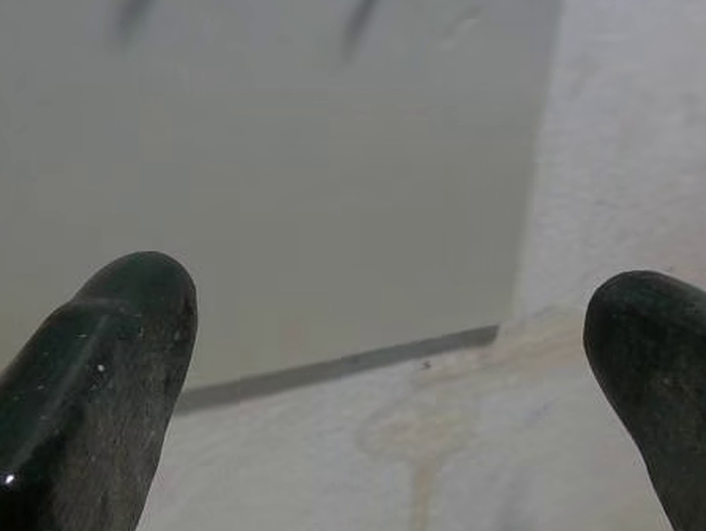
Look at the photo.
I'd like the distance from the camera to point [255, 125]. 184 mm
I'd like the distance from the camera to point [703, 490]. 75 mm
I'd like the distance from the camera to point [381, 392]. 255 mm
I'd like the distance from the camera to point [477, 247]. 244 mm
